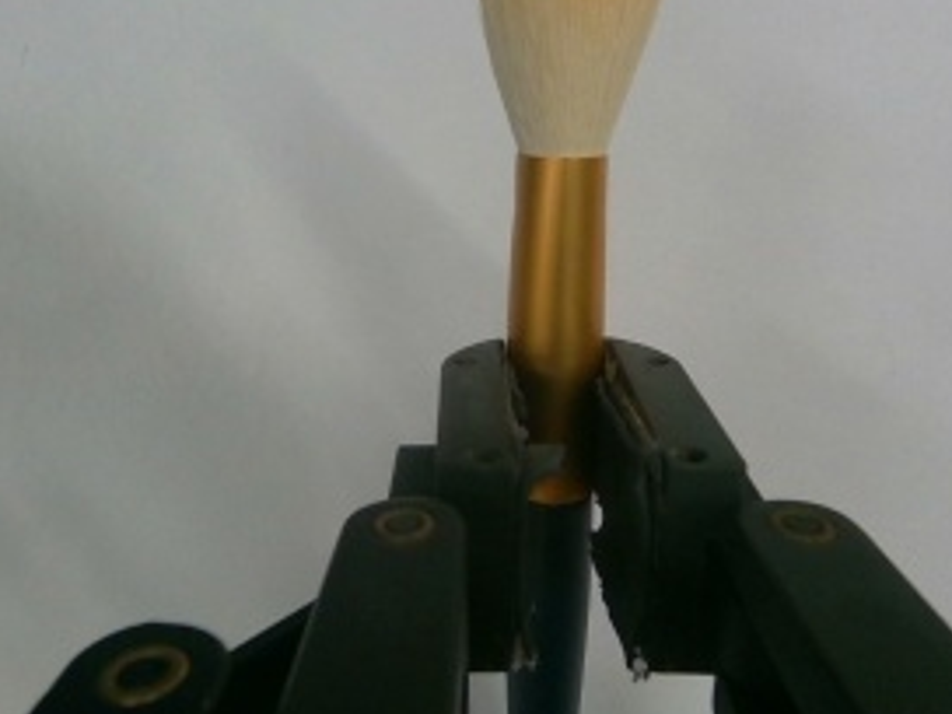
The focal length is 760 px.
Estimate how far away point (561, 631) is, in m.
0.10
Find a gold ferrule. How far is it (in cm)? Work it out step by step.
Pixel: (554, 299)
Opposite edges: (556, 159), (556, 502)
Size in pixels = 502 − 159 = 343 px
Real size ≈ 4.1 cm
Distance = focal length × real size ÷ size in pixels = 760 × 4.1 ÷ 343 = 9.1 cm
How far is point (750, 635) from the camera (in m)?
0.07
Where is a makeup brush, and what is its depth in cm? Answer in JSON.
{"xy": [565, 1], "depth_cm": 8.1}
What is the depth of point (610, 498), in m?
0.09
